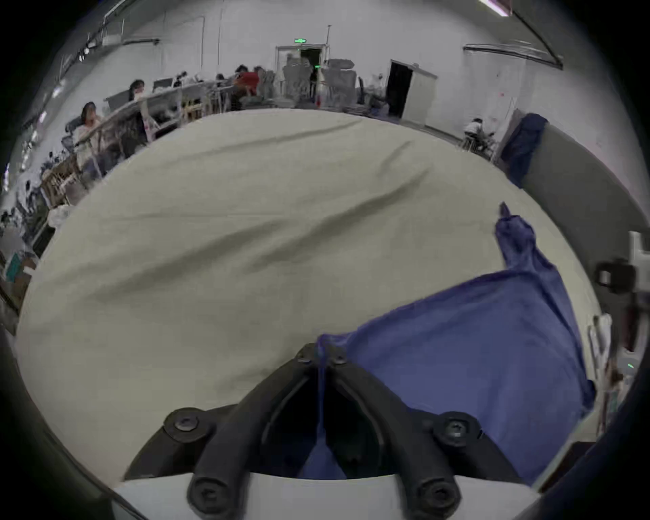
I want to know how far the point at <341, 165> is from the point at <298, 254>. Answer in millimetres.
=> 232
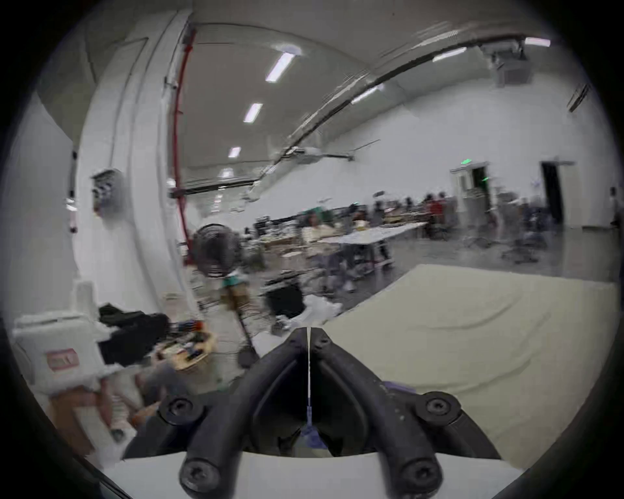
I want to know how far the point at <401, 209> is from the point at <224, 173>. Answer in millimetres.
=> 7837
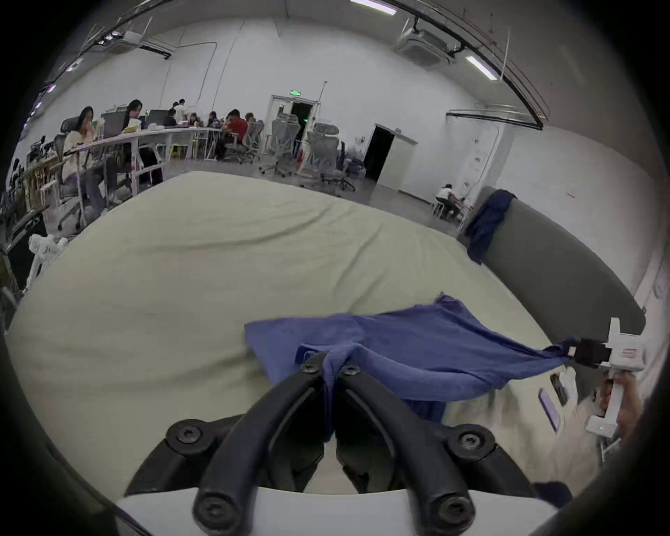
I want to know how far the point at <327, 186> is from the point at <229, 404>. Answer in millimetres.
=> 3528
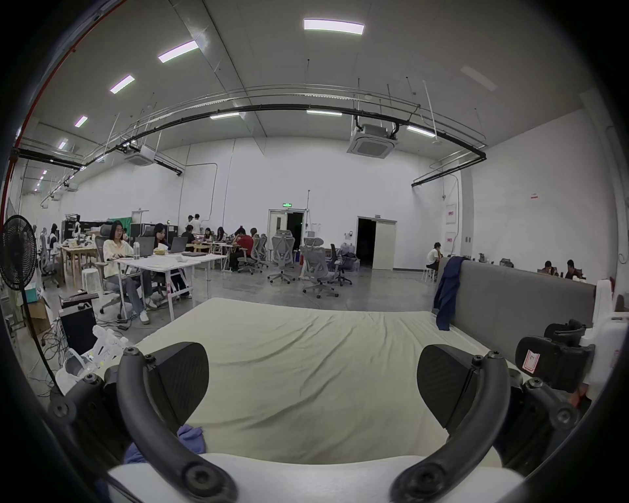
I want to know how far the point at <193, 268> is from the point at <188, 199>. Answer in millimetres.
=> 7766
